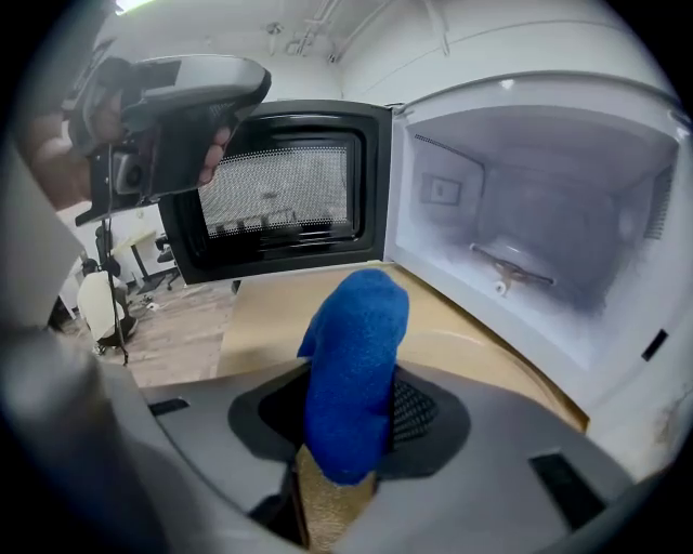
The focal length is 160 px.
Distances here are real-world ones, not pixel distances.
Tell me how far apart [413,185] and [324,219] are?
0.143 metres

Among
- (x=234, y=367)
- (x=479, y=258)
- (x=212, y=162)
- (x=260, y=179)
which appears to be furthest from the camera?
(x=479, y=258)

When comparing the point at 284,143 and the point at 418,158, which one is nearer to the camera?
the point at 284,143

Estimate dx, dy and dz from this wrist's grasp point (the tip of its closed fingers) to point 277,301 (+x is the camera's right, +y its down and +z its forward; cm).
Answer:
(-8.7, -2.1, 9.9)

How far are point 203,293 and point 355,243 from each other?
2.147 meters

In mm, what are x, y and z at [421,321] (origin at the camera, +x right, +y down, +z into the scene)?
(80, 50, 169)

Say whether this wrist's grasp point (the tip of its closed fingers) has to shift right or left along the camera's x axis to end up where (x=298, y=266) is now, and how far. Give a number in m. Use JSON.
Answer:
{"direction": "left", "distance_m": 0.071}

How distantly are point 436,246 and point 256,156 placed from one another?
1.020 feet

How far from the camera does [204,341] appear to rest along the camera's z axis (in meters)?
1.018

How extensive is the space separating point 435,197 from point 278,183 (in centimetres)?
27.8

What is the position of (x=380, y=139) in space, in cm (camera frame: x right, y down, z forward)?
(4.3, -18.8, 18.2)

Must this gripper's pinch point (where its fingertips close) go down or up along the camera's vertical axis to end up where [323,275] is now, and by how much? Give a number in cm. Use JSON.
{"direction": "up", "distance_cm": 5.5}

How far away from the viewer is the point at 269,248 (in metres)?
0.226

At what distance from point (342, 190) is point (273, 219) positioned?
0.353 feet

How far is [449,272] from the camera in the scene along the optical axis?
0.600 ft

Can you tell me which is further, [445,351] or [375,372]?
[445,351]

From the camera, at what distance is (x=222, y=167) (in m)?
0.163

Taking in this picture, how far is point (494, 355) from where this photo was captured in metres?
0.124

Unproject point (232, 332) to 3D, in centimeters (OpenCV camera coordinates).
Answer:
(-13.1, 6.3, 15.6)

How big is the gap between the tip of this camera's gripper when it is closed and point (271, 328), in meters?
0.098

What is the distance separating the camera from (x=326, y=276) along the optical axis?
252 mm

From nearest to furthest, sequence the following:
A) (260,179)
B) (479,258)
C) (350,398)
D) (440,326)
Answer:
(350,398)
(440,326)
(260,179)
(479,258)

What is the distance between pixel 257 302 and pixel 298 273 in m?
0.080

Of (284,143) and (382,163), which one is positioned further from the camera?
(382,163)

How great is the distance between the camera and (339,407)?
6.7cm

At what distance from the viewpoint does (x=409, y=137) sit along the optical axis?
0.588 ft

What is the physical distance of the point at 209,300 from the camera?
1443 millimetres
